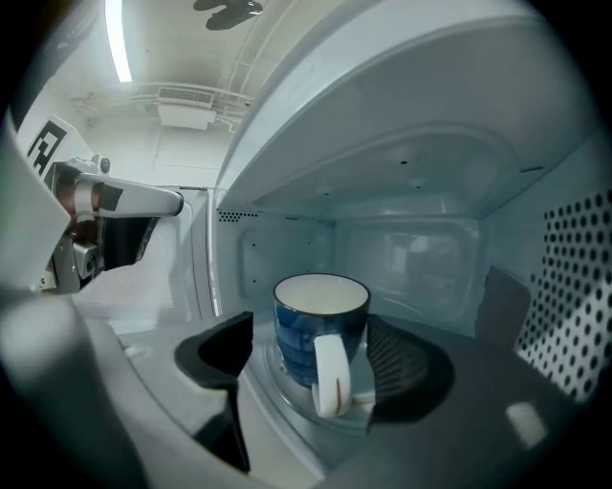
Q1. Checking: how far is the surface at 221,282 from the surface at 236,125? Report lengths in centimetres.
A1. 323.1 cm

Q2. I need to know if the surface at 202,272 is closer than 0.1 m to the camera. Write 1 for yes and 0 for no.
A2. 0

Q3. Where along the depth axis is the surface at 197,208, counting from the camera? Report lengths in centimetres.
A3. 17.5 cm

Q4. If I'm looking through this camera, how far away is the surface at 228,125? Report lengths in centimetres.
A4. 217.7 cm

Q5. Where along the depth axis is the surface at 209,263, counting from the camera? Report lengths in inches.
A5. 7.4 in

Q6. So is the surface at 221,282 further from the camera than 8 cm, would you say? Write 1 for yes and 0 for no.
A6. 1

